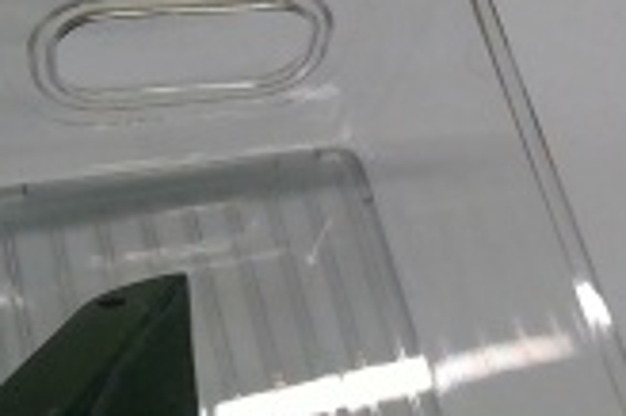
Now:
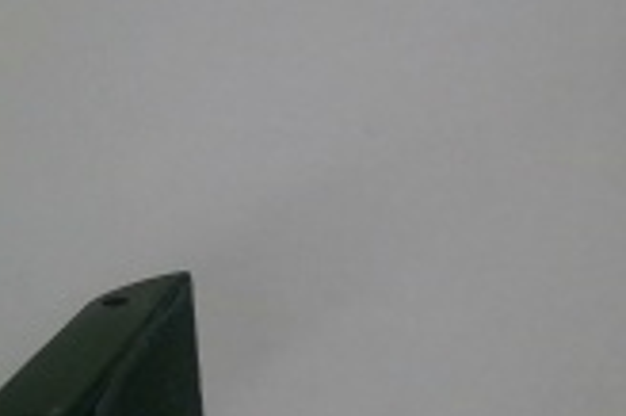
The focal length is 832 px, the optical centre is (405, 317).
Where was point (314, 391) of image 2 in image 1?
out of view
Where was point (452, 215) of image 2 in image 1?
out of view
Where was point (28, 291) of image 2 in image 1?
out of view
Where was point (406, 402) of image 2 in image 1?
out of view
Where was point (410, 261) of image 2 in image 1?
out of view
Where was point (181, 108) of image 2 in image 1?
out of view
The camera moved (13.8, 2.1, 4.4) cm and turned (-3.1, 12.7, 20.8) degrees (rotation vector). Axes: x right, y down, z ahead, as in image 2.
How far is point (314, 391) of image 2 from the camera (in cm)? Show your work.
In image 1: out of view, so can't triangulate
Estimated depth: about 20.3 cm
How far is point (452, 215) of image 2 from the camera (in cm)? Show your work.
In image 1: out of view, so can't triangulate
Estimated depth: about 23.9 cm
